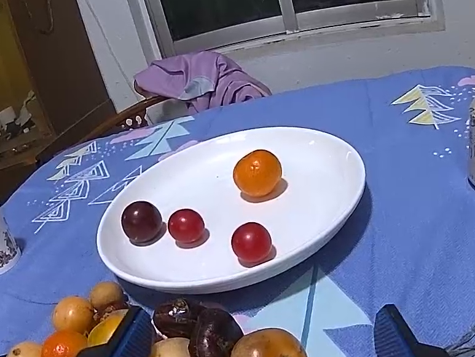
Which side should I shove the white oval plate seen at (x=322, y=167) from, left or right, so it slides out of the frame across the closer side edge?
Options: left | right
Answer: left
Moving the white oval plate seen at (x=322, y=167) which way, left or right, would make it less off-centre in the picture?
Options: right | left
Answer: left
